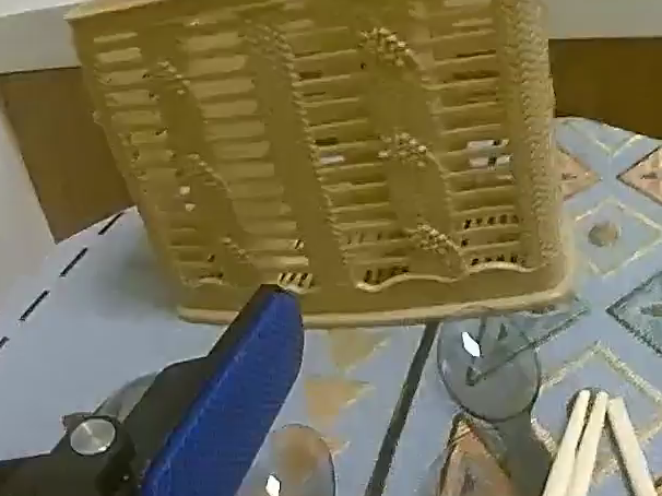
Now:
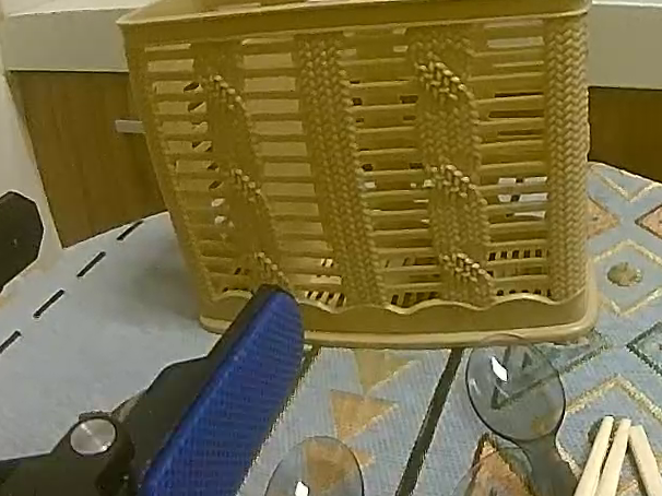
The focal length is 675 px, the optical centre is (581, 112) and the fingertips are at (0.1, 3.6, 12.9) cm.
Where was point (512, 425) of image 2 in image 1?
[486, 402]
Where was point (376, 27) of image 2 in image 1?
out of view
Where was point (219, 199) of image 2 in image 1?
[186, 186]
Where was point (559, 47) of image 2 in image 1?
[508, 2]
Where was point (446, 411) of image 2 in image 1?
[420, 390]
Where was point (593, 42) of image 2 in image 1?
out of view
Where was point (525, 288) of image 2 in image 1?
[500, 256]
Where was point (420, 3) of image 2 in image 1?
out of view
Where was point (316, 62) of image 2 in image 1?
[259, 38]
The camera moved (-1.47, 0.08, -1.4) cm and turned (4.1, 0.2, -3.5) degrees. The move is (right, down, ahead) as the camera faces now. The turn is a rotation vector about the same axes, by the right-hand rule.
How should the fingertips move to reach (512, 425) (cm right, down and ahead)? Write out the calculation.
In image 1: (486, 402)
Lens distortion: significant, but it mostly cancels in the depth
Without the rotation = (486, 402) rotated by (-4.1, -0.2, 3.5) degrees = (461, 455)
Parallax in x = 461 - 512 = -51 px
Pixels from centre = 461 - 581 = -120 px
Depth = (focal length * move right - pixels from centre * move ahead) / parallax = (675 * (-1.47) - (-120) * (-1.4)) / (-51) = (-992.25 - 168) / (-51) = -1160.25 / (-51) = 22.8 cm
Right of the camera: about -2.5 cm
Down from the camera: about 11.5 cm
From the fingertips = (right, down, depth) - fingertips = (-2.5, 11.5, 22.8) - (0.1, 3.6, 12.9) = (-2.6, 7.9, 9.9) cm
Between the fingers? no
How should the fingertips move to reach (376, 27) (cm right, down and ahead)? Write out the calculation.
In image 1: out of view, so can't triangulate
Depth by eye: about 21.4 cm
Right of the camera: about -6.8 cm
Down from the camera: about -2.8 cm
From the fingertips = (right, down, depth) - fingertips = (-6.8, -2.8, 21.4) - (0.1, 3.6, 12.9) = (-6.9, -6.4, 8.5) cm
Between the fingers? no
